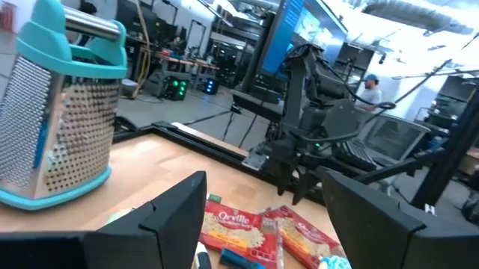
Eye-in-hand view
Of the statements the teal-framed grater seen at (58, 104) is nearer or the red food packet seen at (308, 243) is nearer, regarding closeness to the lens, which one is an error? the red food packet is nearer
To set a cup down as far from the teal-framed grater seen at (58, 104) as possible, which side of the image should it go on, left or right? right
To narrow the gap between the red food packet seen at (308, 243) and the teal-framed grater seen at (58, 104) by nudging only the teal-framed grater seen at (58, 104), which side of the teal-framed grater seen at (58, 104) do you touch, left or right, in the camera's view? left
To make 'the red food packet seen at (308, 243) is ___ the camera than the teal-framed grater seen at (58, 104)' true, which would you put in the blank, closer to or farther from? farther from
If you crop this photo from the top edge downward, is the red food packet seen at (308, 243) the last of the two to be cut away, compared with the teal-framed grater seen at (58, 104)? yes
